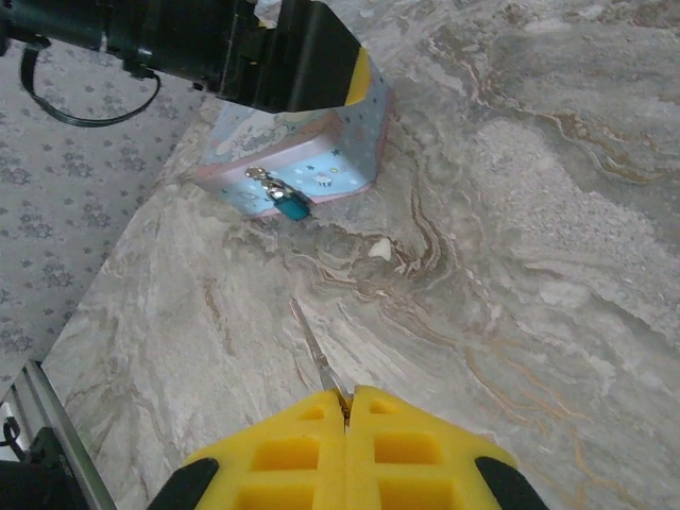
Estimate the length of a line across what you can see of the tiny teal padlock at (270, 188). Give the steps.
Real size: about 6.8 cm
Edge pixels: (246, 172), (309, 215)
Size in pixels = sqrt((309 - 246)^2 + (215 - 172)^2) = 76 px
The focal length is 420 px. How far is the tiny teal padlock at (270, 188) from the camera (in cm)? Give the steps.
Depth = focal length * real size / size in pixels = 420 * 6.8 / 76 = 37.6 cm
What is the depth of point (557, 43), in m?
0.308
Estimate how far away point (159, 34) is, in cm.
19.5
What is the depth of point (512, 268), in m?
0.249
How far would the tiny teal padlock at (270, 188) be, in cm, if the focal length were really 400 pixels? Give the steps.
Depth = focal length * real size / size in pixels = 400 * 6.8 / 76 = 35.8 cm
